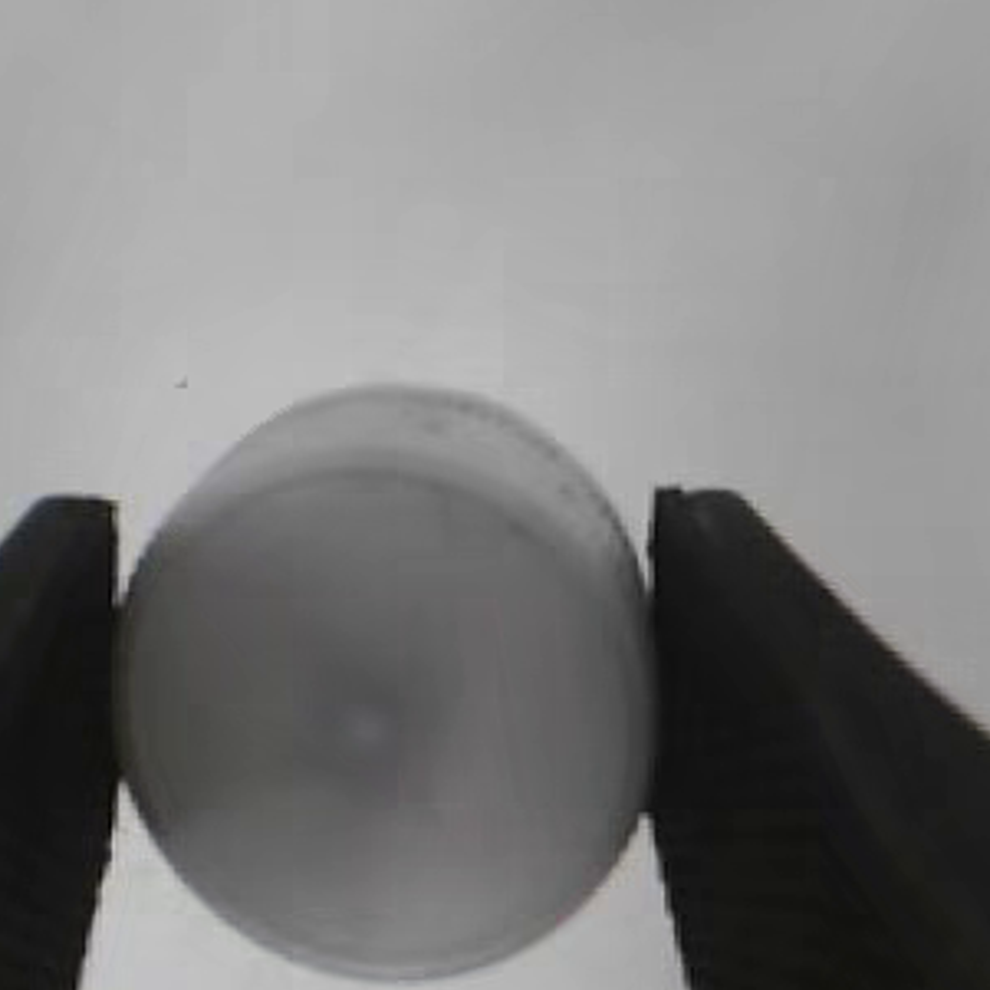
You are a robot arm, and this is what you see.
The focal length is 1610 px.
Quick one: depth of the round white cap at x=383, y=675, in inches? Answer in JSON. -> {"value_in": 4}
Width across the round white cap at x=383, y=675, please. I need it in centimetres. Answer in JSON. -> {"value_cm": 4}
